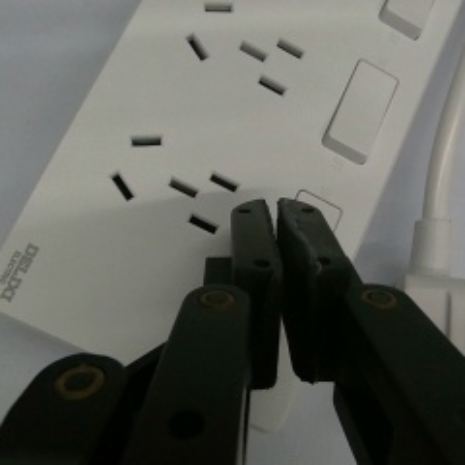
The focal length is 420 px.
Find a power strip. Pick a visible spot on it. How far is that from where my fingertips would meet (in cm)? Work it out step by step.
Where the fingertips would meet: at (281, 240), depth ≈ 11.2 cm
Power strip: at (254, 99), depth ≈ 11.7 cm
Ahead = object depth − fingertip depth = 11.7 − 11.2 = 0.5 cm
Right of the fingertips ≈ -0.7 cm
Down from the fingertips ≈ -3.9 cm
Straight-line distance = √(ahead² + right² + down²) = √(0.5² + (-0.7)² + (-3.9)²) = 4.0 cm
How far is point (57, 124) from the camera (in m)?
0.131
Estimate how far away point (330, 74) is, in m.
0.122
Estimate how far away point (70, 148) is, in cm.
10.8
